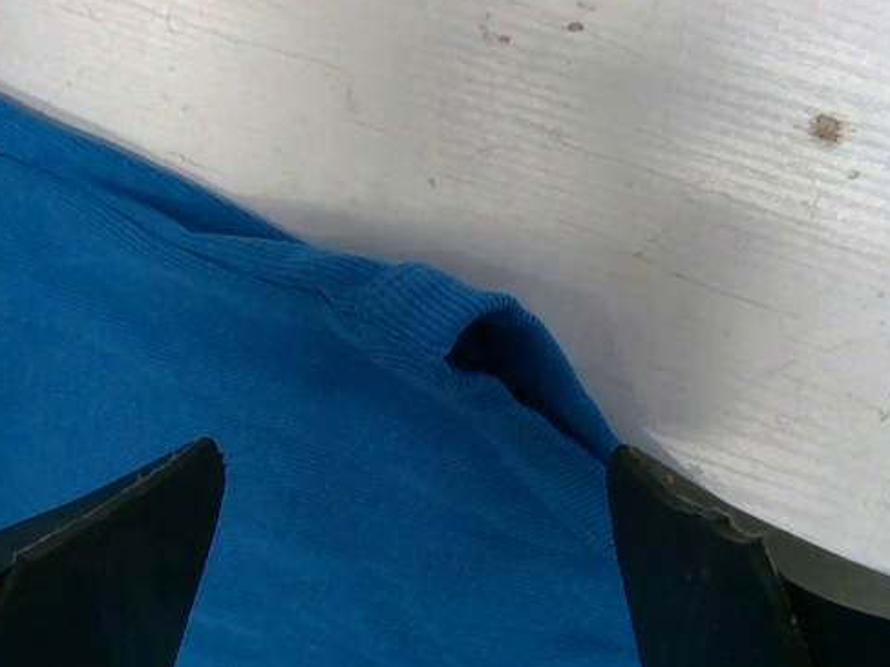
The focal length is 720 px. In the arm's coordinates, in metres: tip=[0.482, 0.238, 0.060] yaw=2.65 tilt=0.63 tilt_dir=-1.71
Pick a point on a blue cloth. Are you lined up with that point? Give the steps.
Blue cloth: at (408, 636)
Where the gripper would land if it went straight down: (451, 407)
Offset right in the image ≈ -0.013 m
Offset up in the image ≈ -0.074 m
Image right, in the arm's axes = (cos(yaw), sin(yaw)) = (cos(2.65), sin(2.65)) = (-0.882, 0.472)
Image up, in the arm's axes = (-sin(yaw), cos(yaw)) = (-0.472, -0.882)
Move = offset right * image right + offset up * image up = -0.013 * (-0.882, 0.472) + (-0.074) * (-0.472, -0.882) = (0.046, 0.059) m
New position = tip + move = (0.482, 0.238) + (0.046, 0.059) = (0.528, 0.297) m
Length of the move = sqrt(0.046^2 + 0.059^2) = 0.075 m
Lined up (within 0.02 m)? 0.075 >= 0.02, so no
